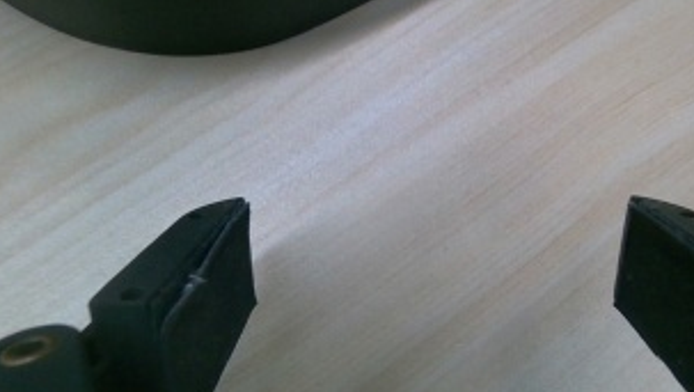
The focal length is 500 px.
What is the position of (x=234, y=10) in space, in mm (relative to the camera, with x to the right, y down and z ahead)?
(-26, -44, 118)

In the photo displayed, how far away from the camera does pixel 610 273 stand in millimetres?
134

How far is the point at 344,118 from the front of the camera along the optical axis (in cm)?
13.6

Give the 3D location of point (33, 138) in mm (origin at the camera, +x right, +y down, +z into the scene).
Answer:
(-77, -14, 128)

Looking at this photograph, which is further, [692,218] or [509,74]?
[509,74]

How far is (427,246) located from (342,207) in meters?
0.025

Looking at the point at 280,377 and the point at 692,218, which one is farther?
the point at 280,377

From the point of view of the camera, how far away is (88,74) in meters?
0.132

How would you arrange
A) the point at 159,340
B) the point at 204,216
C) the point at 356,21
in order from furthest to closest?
the point at 356,21 → the point at 204,216 → the point at 159,340

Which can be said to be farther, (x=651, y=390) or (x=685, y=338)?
(x=651, y=390)

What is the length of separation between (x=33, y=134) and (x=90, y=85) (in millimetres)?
18

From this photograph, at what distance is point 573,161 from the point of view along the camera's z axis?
5.51 inches

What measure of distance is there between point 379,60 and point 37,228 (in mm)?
96

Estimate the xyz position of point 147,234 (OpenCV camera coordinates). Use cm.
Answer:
(-4.9, 1.0, 12.6)

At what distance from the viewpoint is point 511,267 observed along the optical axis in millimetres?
132

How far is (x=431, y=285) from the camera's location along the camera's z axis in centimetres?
12.9

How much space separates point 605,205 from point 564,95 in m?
0.035

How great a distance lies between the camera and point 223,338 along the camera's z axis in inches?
3.32

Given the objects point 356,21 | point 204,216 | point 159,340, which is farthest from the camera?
point 356,21

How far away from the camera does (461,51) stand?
0.470 feet

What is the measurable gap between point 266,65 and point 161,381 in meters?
0.092

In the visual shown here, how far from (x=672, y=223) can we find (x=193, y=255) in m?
0.077

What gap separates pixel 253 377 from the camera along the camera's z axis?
0.398 feet
